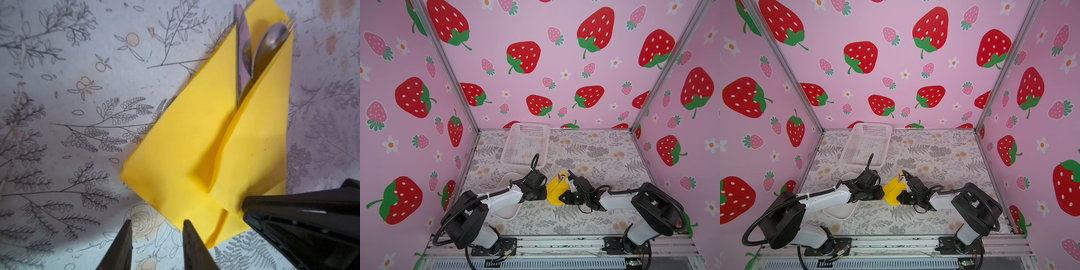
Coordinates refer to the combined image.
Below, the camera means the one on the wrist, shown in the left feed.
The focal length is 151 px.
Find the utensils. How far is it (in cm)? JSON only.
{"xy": [269, 44], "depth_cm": 12.5}
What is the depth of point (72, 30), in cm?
8.9
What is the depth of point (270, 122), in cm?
13.4
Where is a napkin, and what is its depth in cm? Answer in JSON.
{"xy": [182, 152], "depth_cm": 11.8}
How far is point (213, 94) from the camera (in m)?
0.123
